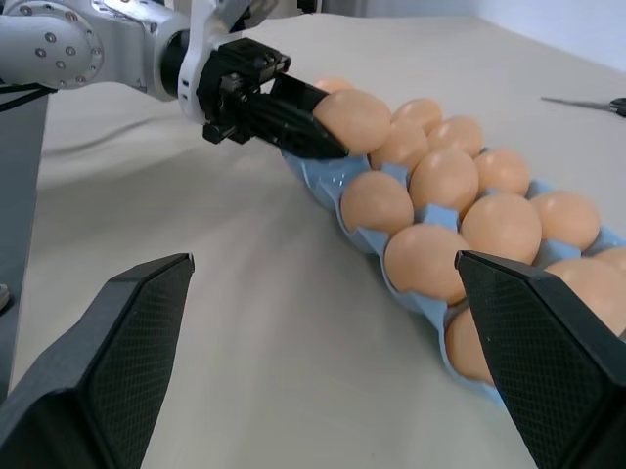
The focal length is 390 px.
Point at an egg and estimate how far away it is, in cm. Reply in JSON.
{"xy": [421, 253], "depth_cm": 18.8}
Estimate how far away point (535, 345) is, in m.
0.070
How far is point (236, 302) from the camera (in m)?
0.208
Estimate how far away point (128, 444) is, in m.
0.065
